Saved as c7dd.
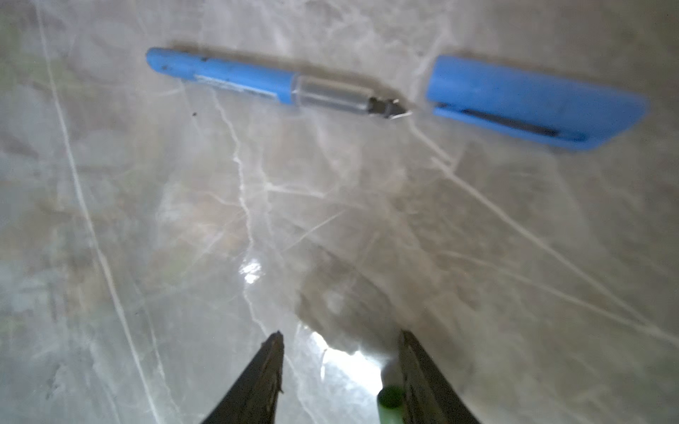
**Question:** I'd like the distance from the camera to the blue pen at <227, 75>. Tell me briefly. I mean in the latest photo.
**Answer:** Roughly 10.0 centimetres from the viewpoint.

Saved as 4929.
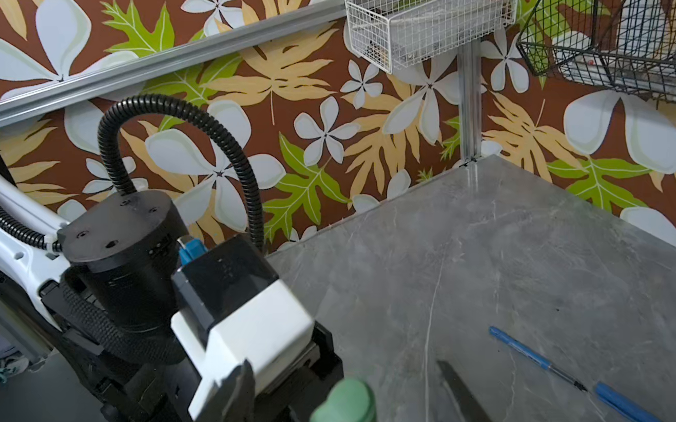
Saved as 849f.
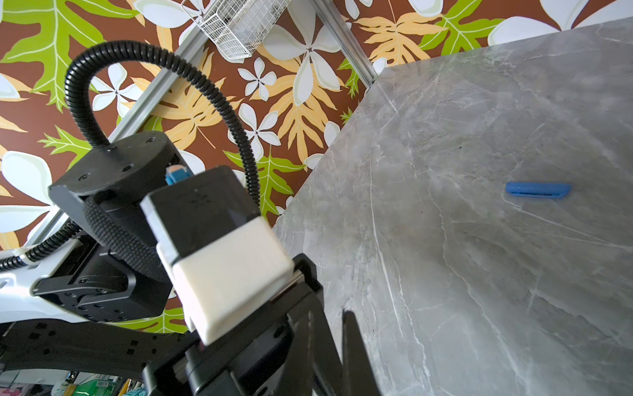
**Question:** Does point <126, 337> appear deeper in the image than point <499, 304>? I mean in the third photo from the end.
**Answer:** Yes.

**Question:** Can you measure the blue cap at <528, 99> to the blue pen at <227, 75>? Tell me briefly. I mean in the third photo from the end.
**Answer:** ~11.0 centimetres

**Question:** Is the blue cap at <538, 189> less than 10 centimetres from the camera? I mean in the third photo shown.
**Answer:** No.

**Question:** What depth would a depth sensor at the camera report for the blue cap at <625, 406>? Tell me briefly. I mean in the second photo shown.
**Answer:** Its depth is about 40.2 centimetres.

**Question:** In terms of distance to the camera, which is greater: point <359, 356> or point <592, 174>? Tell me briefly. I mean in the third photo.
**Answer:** That would be point <592, 174>.

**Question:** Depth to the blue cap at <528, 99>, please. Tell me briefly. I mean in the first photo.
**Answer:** It's 7.2 centimetres away.

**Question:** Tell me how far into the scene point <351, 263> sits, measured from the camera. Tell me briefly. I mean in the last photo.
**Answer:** Looks like 42.7 centimetres.

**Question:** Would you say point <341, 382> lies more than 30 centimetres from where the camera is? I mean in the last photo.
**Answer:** No.

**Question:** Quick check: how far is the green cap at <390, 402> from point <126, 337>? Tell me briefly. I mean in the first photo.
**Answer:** Looks like 15.4 centimetres.

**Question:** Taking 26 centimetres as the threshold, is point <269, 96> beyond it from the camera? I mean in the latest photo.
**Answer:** Yes.

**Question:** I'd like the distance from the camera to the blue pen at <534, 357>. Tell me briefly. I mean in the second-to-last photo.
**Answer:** 46.7 centimetres, roughly.

